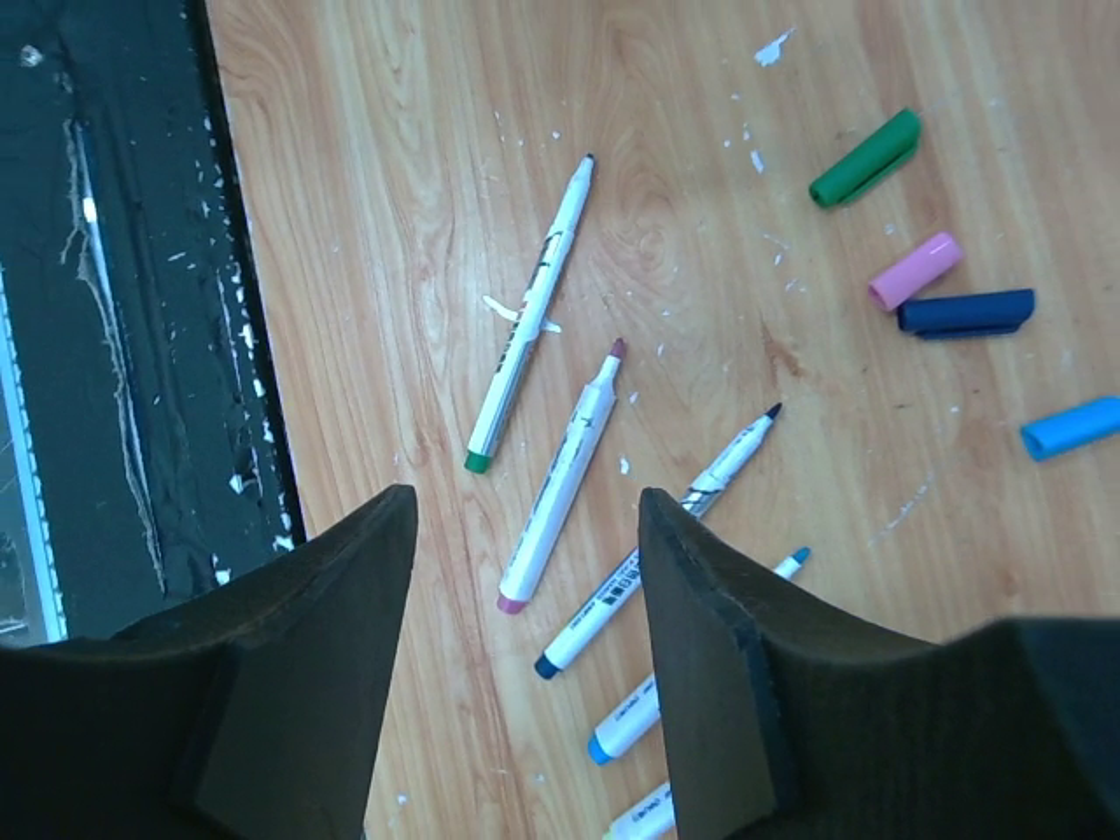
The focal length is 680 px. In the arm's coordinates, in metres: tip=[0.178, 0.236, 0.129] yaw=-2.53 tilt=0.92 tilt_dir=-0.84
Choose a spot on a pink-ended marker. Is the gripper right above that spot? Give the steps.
Pink-ended marker: pixel (564, 482)
Spot straight below the gripper: (584, 478)
Gap right in the image: about -0.007 m
Gap up in the image: about -0.001 m
Image right, in the arm's axes = (cos(yaw), sin(yaw)) = (cos(-2.53), sin(-2.53)) = (-0.819, -0.574)
Image up, in the arm's axes = (-sin(yaw), cos(yaw)) = (0.574, -0.819)
Move = gap right * image right + gap up * image up = -0.007 * (-0.819, -0.574) + (-0.001) * (0.574, -0.819) = (0.005, 0.005) m
Goal = tip + move = (0.178, 0.236) + (0.005, 0.005) = (0.183, 0.241) m
Length of the move = sqrt(0.005^2 + 0.005^2) = 0.007 m
Lined up (within 0.02 m)? 0.007 < 0.02, so yes
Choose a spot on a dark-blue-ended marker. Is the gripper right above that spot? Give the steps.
Dark-blue-ended marker: pixel (606, 599)
Spot straight below the gripper: (584, 478)
Gap right in the image: about 0.009 m
Gap up in the image: about -0.045 m
Image right, in the arm's axes = (cos(yaw), sin(yaw)) = (cos(-2.53), sin(-2.53)) = (-0.819, -0.574)
Image up, in the arm's axes = (-sin(yaw), cos(yaw)) = (0.574, -0.819)
Move = gap right * image right + gap up * image up = 0.009 * (-0.819, -0.574) + (-0.045) * (0.574, -0.819) = (-0.033, 0.032) m
Goal = tip + move = (0.178, 0.236) + (-0.033, 0.032) = (0.145, 0.268) m
Length of the move = sqrt((-0.033)^2 + 0.032^2) = 0.046 m
Lined up (within 0.02 m)? 0.046 >= 0.02, so no
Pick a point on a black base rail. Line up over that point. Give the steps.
Black base rail: pixel (123, 315)
Spot straight below the gripper: (584, 478)
Gap right in the image: about -0.208 m
Gap up in the image: about 0.070 m
Image right, in the arm's axes = (cos(yaw), sin(yaw)) = (cos(-2.53), sin(-2.53)) = (-0.819, -0.574)
Image up, in the arm's axes = (-sin(yaw), cos(yaw)) = (0.574, -0.819)
Move = gap right * image right + gap up * image up = -0.208 * (-0.819, -0.574) + 0.070 * (0.574, -0.819) = (0.211, 0.062) m
Goal = tip + move = (0.178, 0.236) + (0.211, 0.062) = (0.389, 0.298) m
Length of the move = sqrt(0.211^2 + 0.062^2) = 0.220 m
Lined up already (within 0.02 m)? 0.220 >= 0.02, so no
